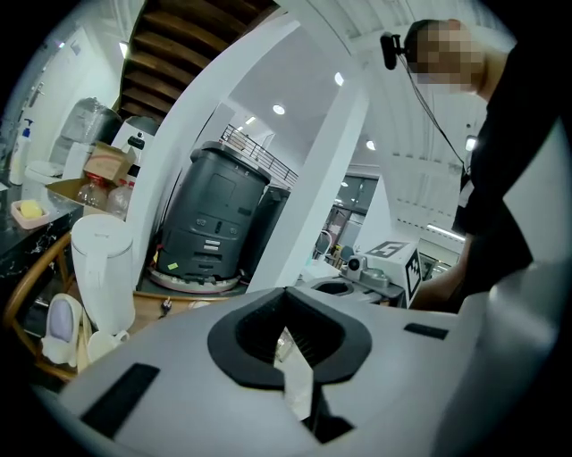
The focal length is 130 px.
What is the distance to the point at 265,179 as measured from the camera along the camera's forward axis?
96.3cm

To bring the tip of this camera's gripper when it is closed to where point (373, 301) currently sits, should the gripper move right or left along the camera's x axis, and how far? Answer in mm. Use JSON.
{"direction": "right", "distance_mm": 84}

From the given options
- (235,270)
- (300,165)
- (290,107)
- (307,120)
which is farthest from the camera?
(300,165)

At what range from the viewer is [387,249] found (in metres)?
0.168

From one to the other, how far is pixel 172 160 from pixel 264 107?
5574 millimetres

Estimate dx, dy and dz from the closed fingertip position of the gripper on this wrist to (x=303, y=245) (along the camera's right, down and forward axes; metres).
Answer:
(0.114, 0.083, 0.749)

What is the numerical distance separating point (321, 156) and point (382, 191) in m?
5.895

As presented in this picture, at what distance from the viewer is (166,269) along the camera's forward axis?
671mm

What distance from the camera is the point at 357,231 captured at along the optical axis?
18.517ft

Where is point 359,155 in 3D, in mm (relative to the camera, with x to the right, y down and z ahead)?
(3333, -3088, 5136)

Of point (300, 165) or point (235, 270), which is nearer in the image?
point (235, 270)

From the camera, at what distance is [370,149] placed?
454.4cm

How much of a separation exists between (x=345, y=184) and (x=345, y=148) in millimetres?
6765

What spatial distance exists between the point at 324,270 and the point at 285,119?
5.992 metres

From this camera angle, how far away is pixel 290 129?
5247 millimetres

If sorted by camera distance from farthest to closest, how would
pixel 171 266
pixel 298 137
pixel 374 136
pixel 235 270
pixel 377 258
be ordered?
pixel 298 137
pixel 374 136
pixel 235 270
pixel 171 266
pixel 377 258

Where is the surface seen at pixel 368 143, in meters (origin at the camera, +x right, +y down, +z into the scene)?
(3.276, -3.202, 4.269)

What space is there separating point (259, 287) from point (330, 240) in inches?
33.01

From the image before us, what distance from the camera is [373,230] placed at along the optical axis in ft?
16.197

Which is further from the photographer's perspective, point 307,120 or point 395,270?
point 307,120

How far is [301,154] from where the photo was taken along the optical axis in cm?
634.7

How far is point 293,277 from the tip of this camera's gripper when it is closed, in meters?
0.854

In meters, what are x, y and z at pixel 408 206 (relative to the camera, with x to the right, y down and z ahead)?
(3.673, -0.545, 3.125)

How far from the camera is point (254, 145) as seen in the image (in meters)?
5.529

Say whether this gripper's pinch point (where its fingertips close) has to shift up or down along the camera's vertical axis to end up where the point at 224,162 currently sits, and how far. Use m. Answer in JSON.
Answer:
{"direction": "up", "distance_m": 0.428}

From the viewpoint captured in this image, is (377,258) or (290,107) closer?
(377,258)

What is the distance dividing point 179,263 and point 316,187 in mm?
1001
